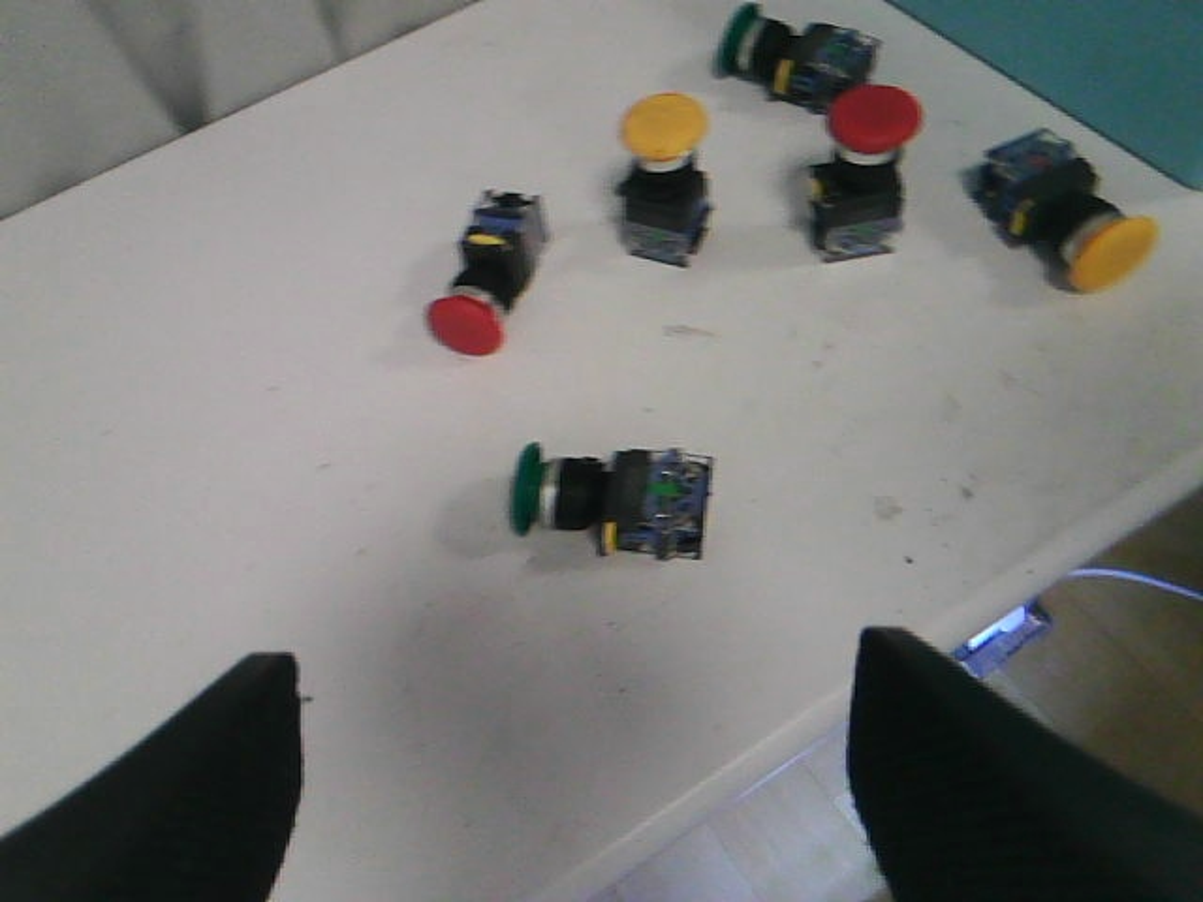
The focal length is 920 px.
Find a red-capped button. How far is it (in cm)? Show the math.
Location: (871, 117)
Edges: (828, 119), (920, 119)
Apparent size = 920 - 828 = 92 px
True size ≈ 3.6 cm
Depth = focal length * true size / apparent size = 920 * 3.6 / 92 = 36.0 cm
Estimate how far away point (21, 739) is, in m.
0.363
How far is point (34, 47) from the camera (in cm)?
47.3
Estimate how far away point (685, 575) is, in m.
0.365
